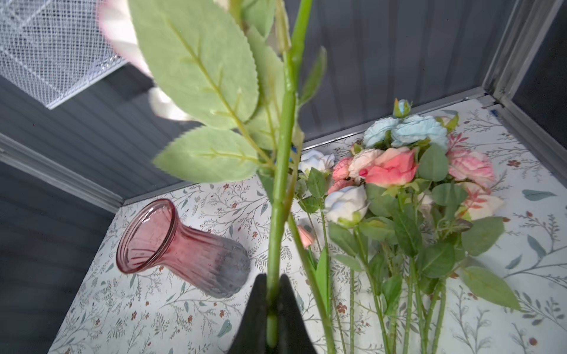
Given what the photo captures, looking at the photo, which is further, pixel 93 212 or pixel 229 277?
pixel 93 212

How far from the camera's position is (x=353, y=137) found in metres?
0.481

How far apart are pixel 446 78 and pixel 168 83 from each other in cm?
56.0

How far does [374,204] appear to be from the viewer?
30.3cm

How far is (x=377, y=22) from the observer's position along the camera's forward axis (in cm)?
34.8

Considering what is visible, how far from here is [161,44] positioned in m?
0.071

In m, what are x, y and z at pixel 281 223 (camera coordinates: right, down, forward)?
(0.003, 0.019, 0.080)

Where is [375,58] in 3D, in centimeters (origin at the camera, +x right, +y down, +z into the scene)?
(20.4, -21.2, 39.4)

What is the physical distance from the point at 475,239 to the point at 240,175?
349mm

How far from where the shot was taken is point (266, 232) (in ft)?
1.455

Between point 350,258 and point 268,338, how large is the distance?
27.0 cm

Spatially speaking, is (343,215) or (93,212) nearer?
(343,215)

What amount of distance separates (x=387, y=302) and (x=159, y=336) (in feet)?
1.467

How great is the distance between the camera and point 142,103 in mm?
477

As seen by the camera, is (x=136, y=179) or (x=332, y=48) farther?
(x=136, y=179)

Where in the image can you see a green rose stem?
[278, 214]

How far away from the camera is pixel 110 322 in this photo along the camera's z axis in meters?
0.486

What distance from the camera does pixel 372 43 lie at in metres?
0.373
